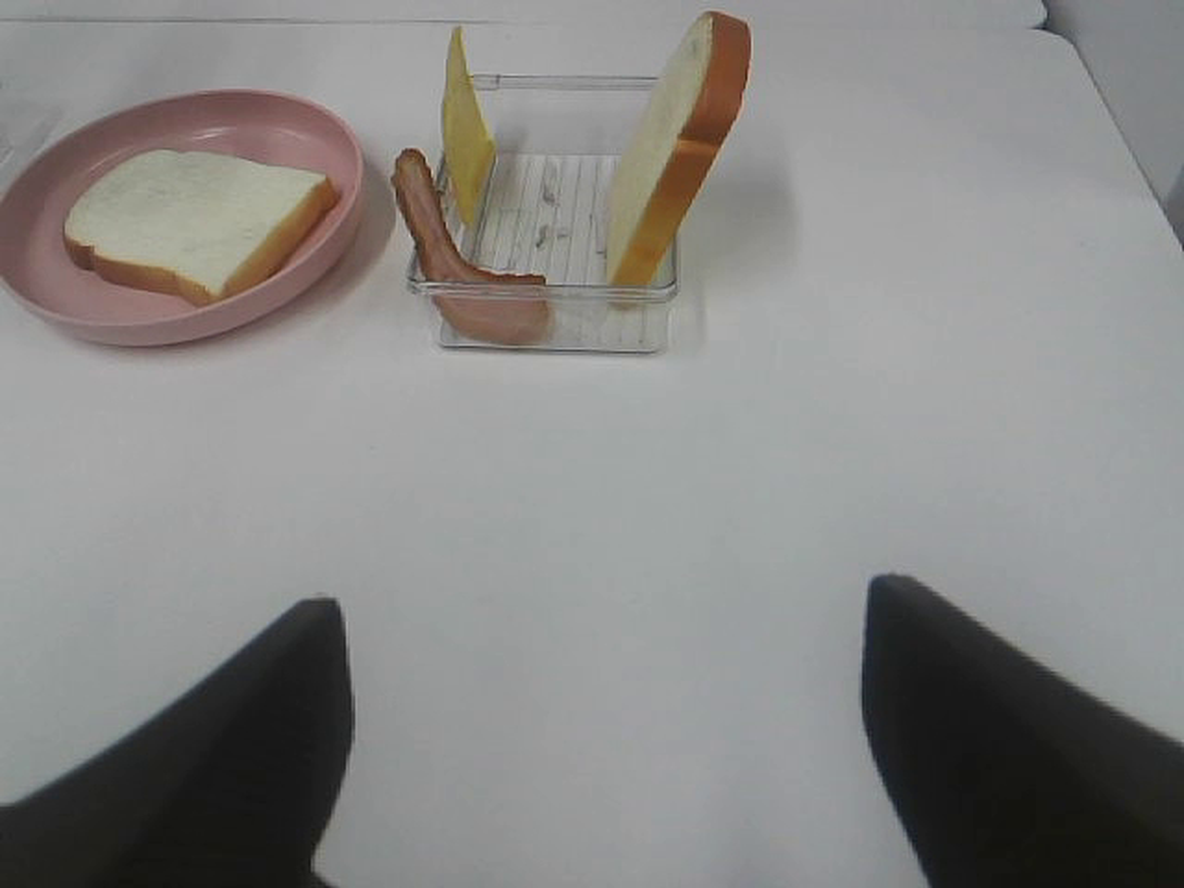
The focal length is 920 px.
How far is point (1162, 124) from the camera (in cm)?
54.0
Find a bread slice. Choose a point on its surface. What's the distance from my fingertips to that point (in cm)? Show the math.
Where the fingertips would meet: at (593, 650), depth ≈ 12.0 cm
Bread slice: at (195, 226), depth ≈ 51.2 cm
Ahead = object depth - fingertip depth = 51.2 - 12.0 = 39.2 cm
Right of the fingertips ≈ -21.8 cm
Down from the fingertips ≈ -13.2 cm
Total distance = √(ahead² + right² + down²) = √(39.2² + (-21.8)² + (-13.2)²) = 46.8 cm
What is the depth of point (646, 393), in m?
0.459
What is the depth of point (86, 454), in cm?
44.5
